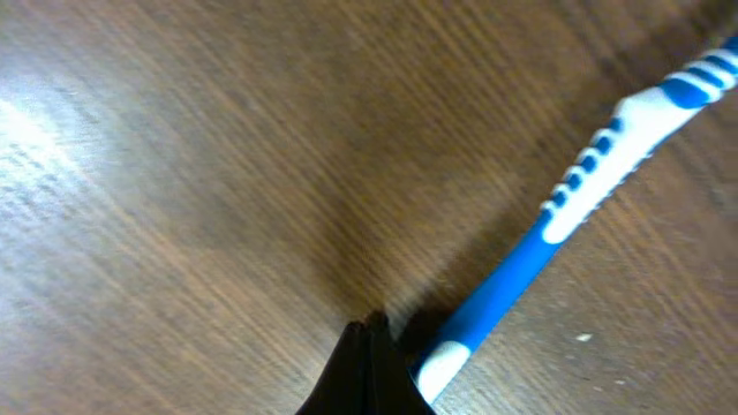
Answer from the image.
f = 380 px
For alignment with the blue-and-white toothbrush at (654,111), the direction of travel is right.
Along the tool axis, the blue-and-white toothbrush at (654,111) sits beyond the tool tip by 0.2 in.
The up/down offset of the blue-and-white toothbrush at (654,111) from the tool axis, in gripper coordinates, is 2.2 in up.
